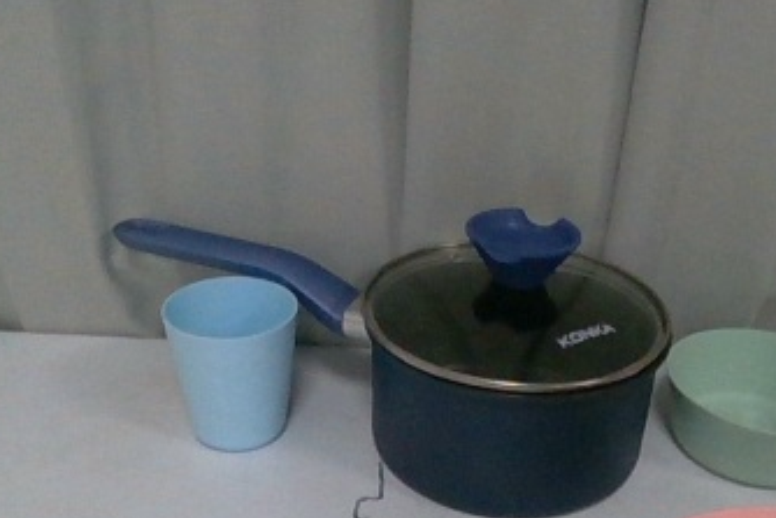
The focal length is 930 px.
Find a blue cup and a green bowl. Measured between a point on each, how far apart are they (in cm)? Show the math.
Blue cup: pixel (247, 407), depth ≈ 53.1 cm
Green bowl: pixel (767, 407), depth ≈ 59.3 cm
Difference across the image ≈ 32.4 cm
Depth difference = 59.3 − 53.1 = 6.2 cm
Distance = √(difference across the image² + depth difference²) = √(32.4² + 6.2²) = 33.0 cm
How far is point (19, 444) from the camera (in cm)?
55.5
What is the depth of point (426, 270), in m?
0.55
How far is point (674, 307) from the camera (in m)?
0.61
